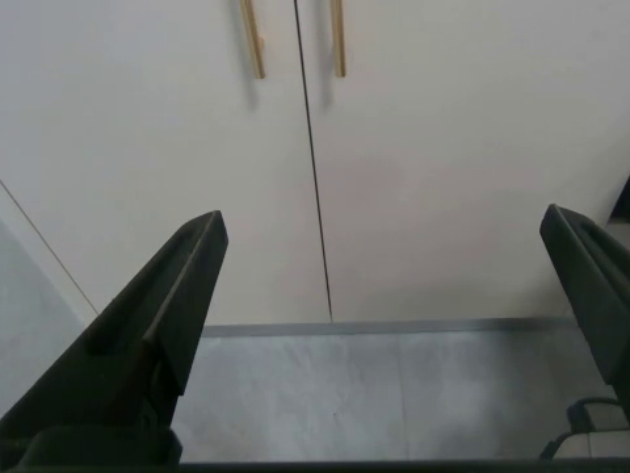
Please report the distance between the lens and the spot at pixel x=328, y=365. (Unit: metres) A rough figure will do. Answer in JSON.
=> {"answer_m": 0.77}
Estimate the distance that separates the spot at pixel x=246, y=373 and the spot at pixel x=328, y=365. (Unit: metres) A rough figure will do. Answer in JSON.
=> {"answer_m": 0.15}
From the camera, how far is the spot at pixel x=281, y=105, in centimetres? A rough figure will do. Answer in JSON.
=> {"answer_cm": 46}
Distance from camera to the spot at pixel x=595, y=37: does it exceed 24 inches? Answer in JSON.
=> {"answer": false}
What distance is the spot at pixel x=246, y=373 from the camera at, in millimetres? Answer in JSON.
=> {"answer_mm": 771}
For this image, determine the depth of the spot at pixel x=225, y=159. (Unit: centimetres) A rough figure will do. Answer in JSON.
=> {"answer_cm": 51}
